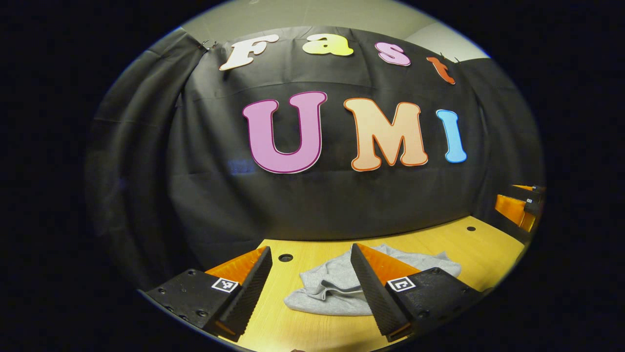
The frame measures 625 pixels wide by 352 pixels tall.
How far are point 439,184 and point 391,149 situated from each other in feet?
0.940

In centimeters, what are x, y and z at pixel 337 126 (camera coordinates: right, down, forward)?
(8.5, -20.1, 50.9)

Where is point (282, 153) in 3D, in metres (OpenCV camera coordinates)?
(-0.102, -0.096, 0.527)

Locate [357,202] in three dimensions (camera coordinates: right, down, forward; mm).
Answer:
(164, 101, 544)

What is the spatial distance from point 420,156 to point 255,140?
24.95 inches

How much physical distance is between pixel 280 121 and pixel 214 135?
0.275 meters

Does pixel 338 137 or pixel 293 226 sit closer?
pixel 338 137

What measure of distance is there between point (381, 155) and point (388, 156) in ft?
0.098

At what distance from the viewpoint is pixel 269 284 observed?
1.087 feet

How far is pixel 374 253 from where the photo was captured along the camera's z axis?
110mm

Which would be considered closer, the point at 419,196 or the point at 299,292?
the point at 299,292

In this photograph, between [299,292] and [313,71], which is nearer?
[299,292]

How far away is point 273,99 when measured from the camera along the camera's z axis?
497mm

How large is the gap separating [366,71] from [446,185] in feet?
2.112

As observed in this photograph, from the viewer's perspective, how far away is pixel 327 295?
0.275 m

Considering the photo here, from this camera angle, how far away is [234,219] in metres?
0.580

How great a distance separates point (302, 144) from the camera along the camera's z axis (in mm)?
517

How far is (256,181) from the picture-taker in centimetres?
55.4

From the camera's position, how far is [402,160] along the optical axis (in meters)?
0.510

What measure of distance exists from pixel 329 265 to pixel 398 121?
2.014 ft

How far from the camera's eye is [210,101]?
0.478 metres
